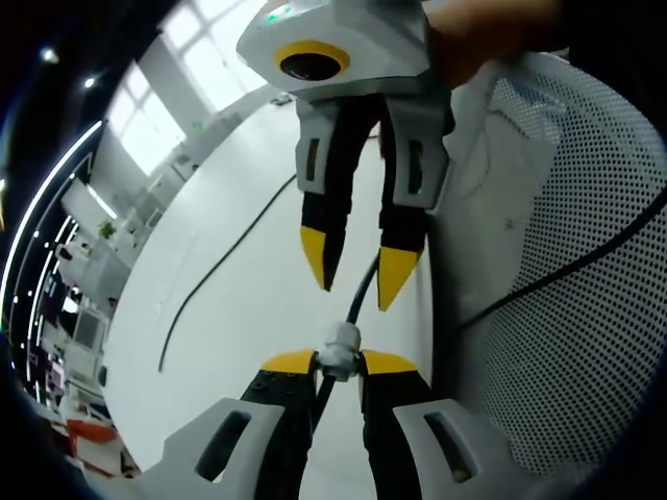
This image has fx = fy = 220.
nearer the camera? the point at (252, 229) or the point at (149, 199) The point at (252, 229)
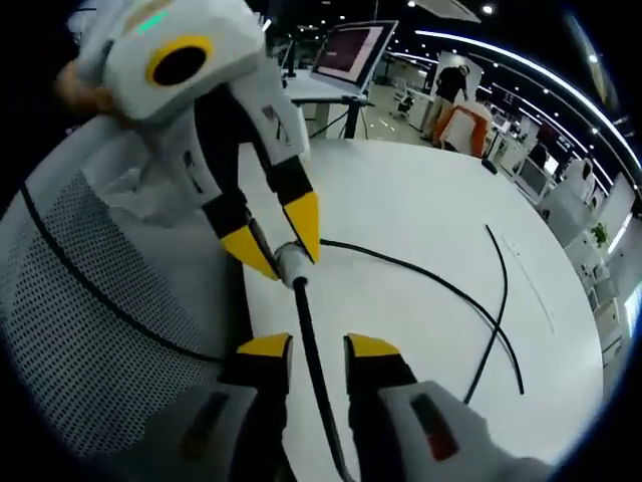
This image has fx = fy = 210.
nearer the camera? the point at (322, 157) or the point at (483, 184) The point at (322, 157)
